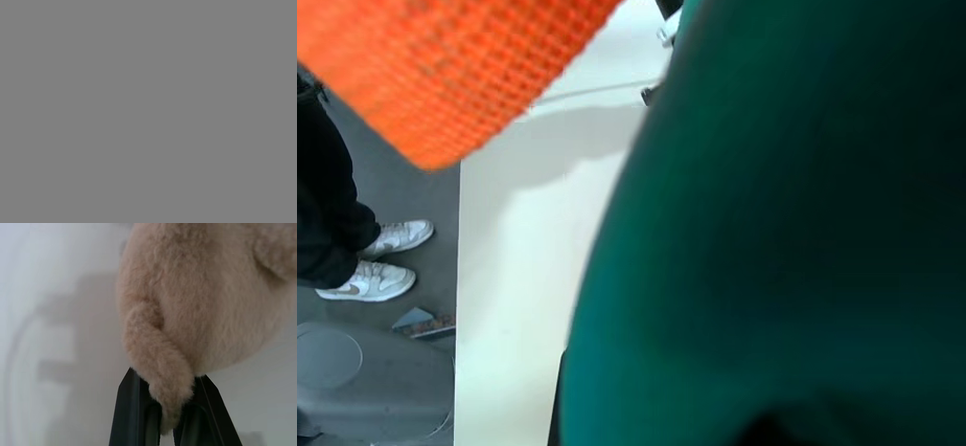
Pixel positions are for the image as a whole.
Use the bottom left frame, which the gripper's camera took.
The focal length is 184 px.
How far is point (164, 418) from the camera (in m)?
0.063
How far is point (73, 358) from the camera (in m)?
0.135
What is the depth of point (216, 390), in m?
0.062
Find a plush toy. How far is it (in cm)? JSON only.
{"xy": [162, 381], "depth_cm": 5.9}
